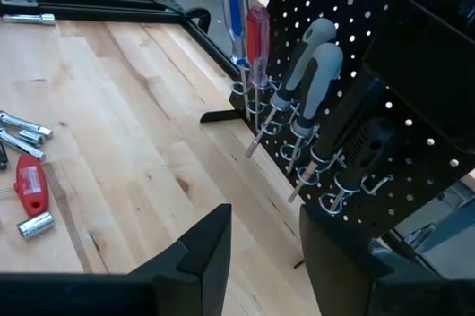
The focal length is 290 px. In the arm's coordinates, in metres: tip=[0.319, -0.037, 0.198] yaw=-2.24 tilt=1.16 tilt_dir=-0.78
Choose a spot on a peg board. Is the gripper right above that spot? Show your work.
Peg board: at (419, 159)
Going straight down, the gripper lands: below the image
Gap right in the image ≈ 0.177 m
Gap up in the image ≈ 0.128 m
Image right, in the arm's axes = (cos(yaw), sin(yaw)) = (cos(-2.24), sin(-2.24)) = (-0.620, -0.784)
Image up, in the arm's axes = (-sin(yaw), cos(yaw)) = (0.784, -0.620)
Move = gap right × image right + gap up × image up = 0.177 × (-0.620, -0.784) + 0.128 × (0.784, -0.620) = (-0.009, -0.218) m
New position = tip + move = (0.319, -0.037) + (-0.009, -0.218) = (0.310, -0.255) m
Distance to move = √((-0.009)² + (-0.218)²) = 0.218 m
Lined up (within 0.02 m)? 0.218 ≥ 0.02, so no
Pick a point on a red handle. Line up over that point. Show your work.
Red handle: at (31, 186)
Going straight down, the gripper lands: below the image
Gap right in the image ≈ -0.177 m
Gap up in the image ≈ 0.119 m
Image right, in the arm's axes = (cos(yaw), sin(yaw)) = (cos(-2.24), sin(-2.24)) = (-0.620, -0.784)
Image up, in the arm's axes = (-sin(yaw), cos(yaw)) = (0.784, -0.620)
Move = gap right × image right + gap up × image up = -0.177 × (-0.620, -0.784) + 0.119 × (0.784, -0.620) = (0.203, 0.065) m
New position = tip + move = (0.319, -0.037) + (0.203, 0.065) = (0.522, 0.028) m
Distance to move = √(0.203² + 0.065²) = 0.213 m
Lined up before the move (within 0.02 m)? 0.213 ≥ 0.02, so no
